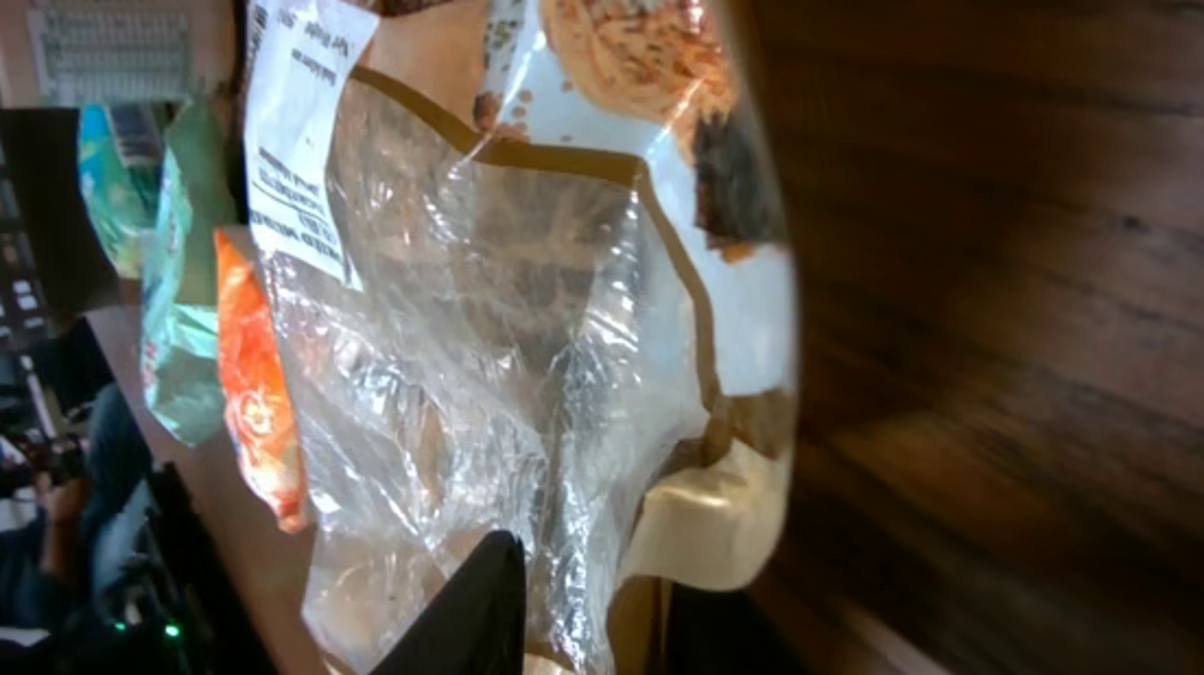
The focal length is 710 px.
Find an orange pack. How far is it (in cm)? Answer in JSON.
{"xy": [261, 422], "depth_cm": 18.4}
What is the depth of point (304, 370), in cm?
12.3
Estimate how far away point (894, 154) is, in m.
0.07
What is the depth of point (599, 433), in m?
0.09
